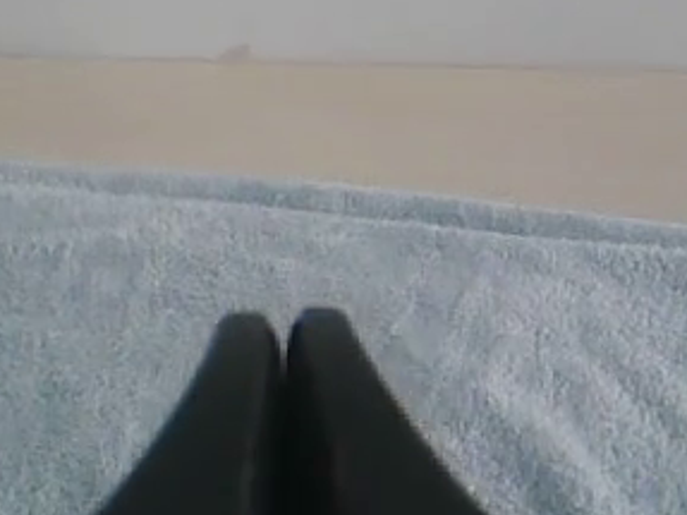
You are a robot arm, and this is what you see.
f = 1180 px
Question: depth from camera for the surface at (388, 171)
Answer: Looks like 57 cm.

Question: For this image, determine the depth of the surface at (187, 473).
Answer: Estimated at 9 cm.

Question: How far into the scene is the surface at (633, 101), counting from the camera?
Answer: About 63 cm from the camera.

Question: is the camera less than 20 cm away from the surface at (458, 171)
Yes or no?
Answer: no

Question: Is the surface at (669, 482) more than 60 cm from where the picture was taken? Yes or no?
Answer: no

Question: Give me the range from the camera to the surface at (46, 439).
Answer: Around 41 cm.

